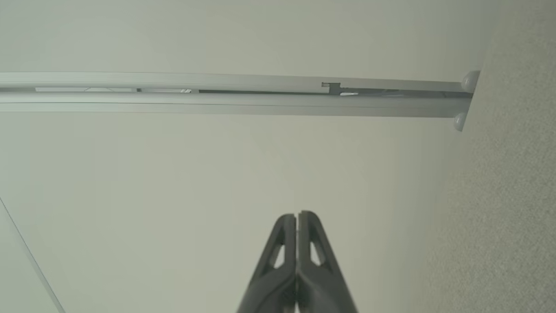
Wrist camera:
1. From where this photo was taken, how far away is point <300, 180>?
73.5 centimetres
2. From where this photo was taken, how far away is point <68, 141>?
73.2 centimetres
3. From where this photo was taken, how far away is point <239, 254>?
84.5 centimetres
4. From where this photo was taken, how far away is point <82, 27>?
62.8 centimetres
